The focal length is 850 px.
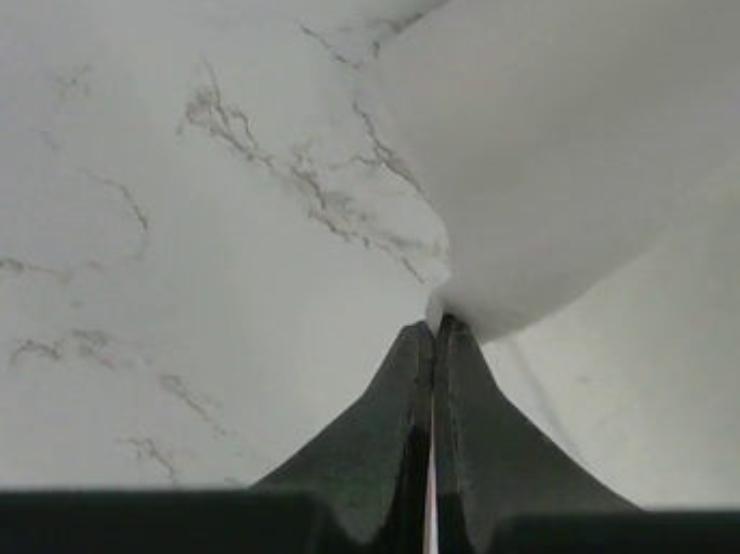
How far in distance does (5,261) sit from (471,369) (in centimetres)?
18.8

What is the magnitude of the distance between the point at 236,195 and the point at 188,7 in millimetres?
49

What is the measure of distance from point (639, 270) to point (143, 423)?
158mm

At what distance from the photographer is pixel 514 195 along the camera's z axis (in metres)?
0.20

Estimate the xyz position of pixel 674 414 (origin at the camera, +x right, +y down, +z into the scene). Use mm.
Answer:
(77, 35, 211)

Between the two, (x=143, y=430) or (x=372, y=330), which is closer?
(x=372, y=330)

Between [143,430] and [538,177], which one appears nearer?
[538,177]

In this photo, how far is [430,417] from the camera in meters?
0.10

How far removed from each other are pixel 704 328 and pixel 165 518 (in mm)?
187

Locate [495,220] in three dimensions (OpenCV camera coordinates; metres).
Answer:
(0.031, -0.014, 0.208)

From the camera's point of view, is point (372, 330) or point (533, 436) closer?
point (533, 436)

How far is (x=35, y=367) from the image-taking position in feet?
0.90

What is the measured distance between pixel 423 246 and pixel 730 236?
7.4cm

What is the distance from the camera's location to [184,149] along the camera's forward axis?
22.8 cm

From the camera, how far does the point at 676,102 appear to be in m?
0.18

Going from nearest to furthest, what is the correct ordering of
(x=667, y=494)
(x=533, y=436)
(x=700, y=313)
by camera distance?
(x=533, y=436), (x=700, y=313), (x=667, y=494)

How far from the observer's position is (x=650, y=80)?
0.18 metres

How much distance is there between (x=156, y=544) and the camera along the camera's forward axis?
34 mm

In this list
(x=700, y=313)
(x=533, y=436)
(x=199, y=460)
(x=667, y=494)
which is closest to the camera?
(x=533, y=436)

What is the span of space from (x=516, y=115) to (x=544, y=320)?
0.172ft

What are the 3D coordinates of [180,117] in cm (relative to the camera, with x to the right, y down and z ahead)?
(-4.9, -4.2, 22.5)

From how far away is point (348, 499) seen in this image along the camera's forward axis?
7.9 centimetres

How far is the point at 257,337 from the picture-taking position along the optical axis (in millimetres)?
243
